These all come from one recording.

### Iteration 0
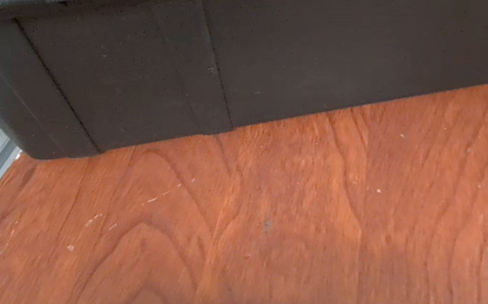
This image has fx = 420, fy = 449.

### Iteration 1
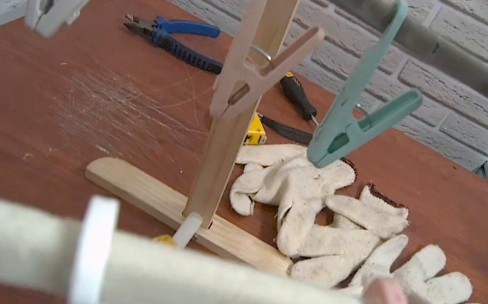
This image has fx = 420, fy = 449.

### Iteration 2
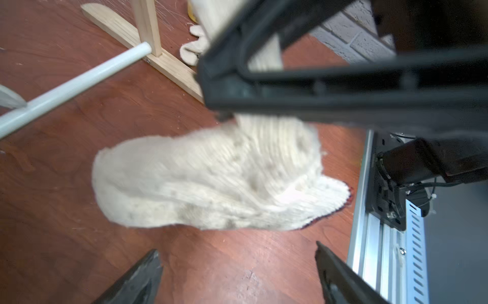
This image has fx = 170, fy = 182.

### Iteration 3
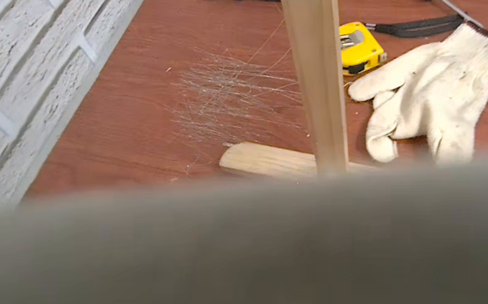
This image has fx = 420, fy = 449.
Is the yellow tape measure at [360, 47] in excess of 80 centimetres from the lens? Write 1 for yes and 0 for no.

0

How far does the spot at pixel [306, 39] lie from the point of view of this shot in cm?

22.1

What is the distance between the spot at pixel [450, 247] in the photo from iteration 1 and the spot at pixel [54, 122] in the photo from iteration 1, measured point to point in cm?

48.1

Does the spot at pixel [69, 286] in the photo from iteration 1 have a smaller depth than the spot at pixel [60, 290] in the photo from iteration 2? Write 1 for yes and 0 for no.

1

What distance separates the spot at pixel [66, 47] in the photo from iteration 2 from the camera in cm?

22.7

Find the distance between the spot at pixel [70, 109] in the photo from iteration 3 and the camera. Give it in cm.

52.3

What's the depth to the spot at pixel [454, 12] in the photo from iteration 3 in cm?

45.6

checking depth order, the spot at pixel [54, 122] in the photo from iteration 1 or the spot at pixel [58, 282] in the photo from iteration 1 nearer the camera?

spot at pixel [58, 282] in the photo from iteration 1

